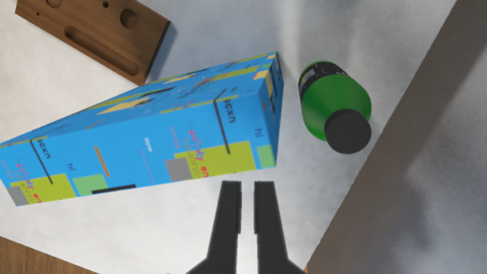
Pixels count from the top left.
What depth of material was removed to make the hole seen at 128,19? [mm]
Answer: 7 mm
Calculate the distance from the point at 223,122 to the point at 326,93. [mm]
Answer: 115 mm
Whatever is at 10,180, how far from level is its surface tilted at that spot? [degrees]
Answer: 0 deg
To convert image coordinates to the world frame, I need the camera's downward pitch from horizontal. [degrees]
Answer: 67 deg
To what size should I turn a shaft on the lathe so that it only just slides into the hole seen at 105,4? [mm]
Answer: 8 mm
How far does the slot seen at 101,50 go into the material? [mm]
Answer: 8 mm
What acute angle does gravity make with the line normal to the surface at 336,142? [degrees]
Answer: 0 deg
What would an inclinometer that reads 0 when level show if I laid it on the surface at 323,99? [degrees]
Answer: 67 deg
